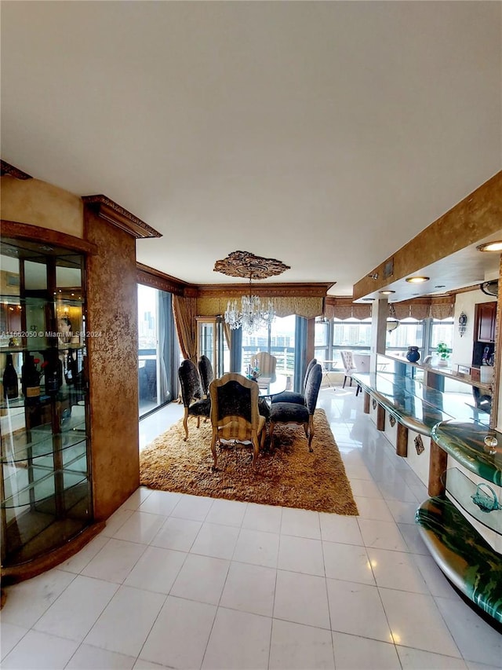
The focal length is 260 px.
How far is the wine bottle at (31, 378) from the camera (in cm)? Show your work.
Endpoints: (29, 352), (29, 405)
Actual span: about 36.9 cm
Apparent span = 405 - 352 = 53 px
Distance from the camera = focal length * actual span / apparent span = 260 * 36.9 / 53 = 181.0 cm
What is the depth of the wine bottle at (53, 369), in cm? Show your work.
Endpoints: (52, 348), (53, 395)
Actual span: about 34.6 cm
Apparent span = sqrt((53 - 52)^2 + (395 - 348)^2) = 47 px
Distance from the camera = focal length * actual span / apparent span = 260 * 34.6 / 47 = 191.4 cm
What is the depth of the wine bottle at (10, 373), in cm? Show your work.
Endpoints: (9, 353), (10, 399)
Actual span: about 30.9 cm
Apparent span = sqrt((10 - 9)^2 + (399 - 353)^2) = 46 px
Distance from the camera = focal length * actual span / apparent span = 260 * 30.9 / 46 = 174.7 cm
